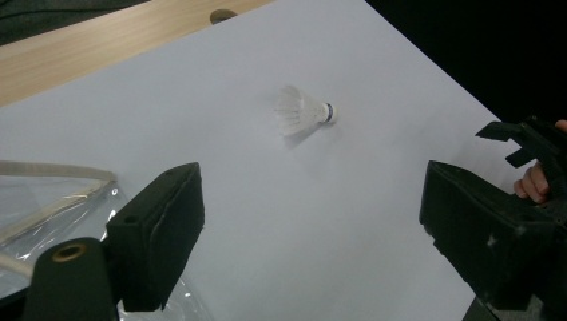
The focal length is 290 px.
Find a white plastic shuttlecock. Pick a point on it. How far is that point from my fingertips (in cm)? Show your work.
Where the fingertips would meet: pixel (308, 179), depth ≈ 11.4 cm
White plastic shuttlecock: pixel (301, 111), depth ≈ 33.8 cm
Forward = object depth − fingertip depth = 33.8 − 11.4 = 22.4 cm
Right of the fingertips ≈ 1.1 cm
Down from the fingertips ≈ -6.4 cm
Total distance = √(forward² + right² + down²) = √(22.4² + 1.1² + (-6.4)²) = 23.3 cm
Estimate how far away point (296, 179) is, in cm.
35.3
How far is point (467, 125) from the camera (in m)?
0.461
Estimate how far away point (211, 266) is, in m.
0.290
